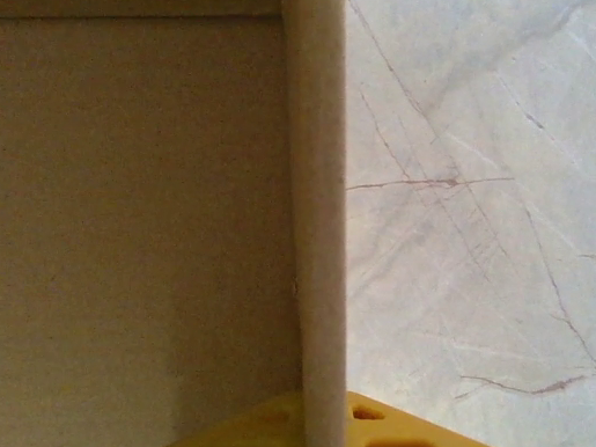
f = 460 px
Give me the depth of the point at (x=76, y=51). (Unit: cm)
Looks like 9.4 cm.
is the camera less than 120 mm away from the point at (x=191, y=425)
yes
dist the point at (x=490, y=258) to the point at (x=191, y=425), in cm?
I get 7.5 cm.
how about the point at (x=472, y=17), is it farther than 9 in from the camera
no
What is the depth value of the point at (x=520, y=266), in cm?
10.1 cm from the camera.
